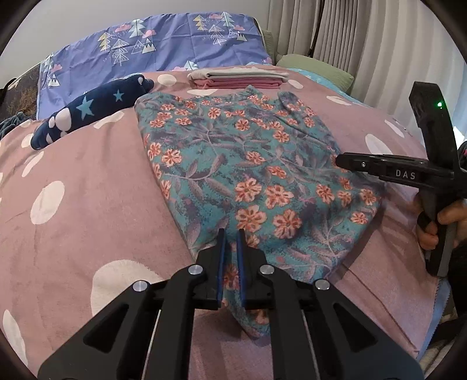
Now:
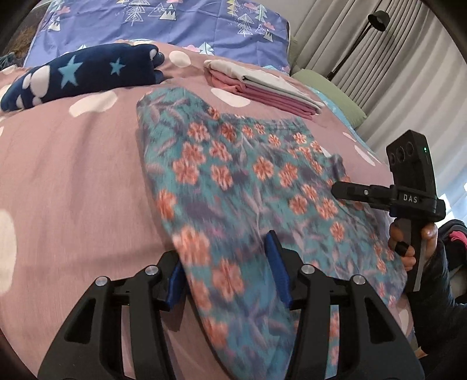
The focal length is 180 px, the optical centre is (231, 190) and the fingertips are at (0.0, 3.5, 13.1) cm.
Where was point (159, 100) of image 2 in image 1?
[144, 100]
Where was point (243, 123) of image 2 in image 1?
[202, 99]
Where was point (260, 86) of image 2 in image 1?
[225, 76]
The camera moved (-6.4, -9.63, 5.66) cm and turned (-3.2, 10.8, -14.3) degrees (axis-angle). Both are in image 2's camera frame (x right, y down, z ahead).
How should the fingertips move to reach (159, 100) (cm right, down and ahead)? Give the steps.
In image 1: (144, 100)
Lens distortion: too large to triangulate
Depth: about 12.2 cm
Right of the camera: about -5.7 cm
Down from the camera: about -7.1 cm
Offset = (right, down, depth) - fingertips = (-5.7, -7.1, 12.2) - (0.0, 3.5, 13.1) = (-5.7, -10.6, -0.9) cm
Is that point where the fingertips would close? no
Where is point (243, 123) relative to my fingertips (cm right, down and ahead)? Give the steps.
In image 1: (202, 99)
Lens distortion: large, but it has little effect on this depth
Corrected for the turn = (202, 99) rotated by (3.2, -10.8, 14.3) degrees = (191, 73)
Shift in x = 191 - 243 = -52 px
Pixels from centre = 191 - 231 = -40 px
Depth = (focal length * move right - pixels from centre * move ahead) / shift = (180 * (-6.4) - (-40) * 5.66) / (-52) = (-1152 - (-226.4)) / (-52) = -925.6 / (-52) = 17.8 cm
Right of the camera: about 1.3 cm
Down from the camera: about -7.0 cm
Offset = (right, down, depth) - fingertips = (1.3, -7.0, 17.8) - (0.0, 3.5, 13.1) = (1.3, -10.5, 4.7) cm
Is that point where the fingertips would close? no
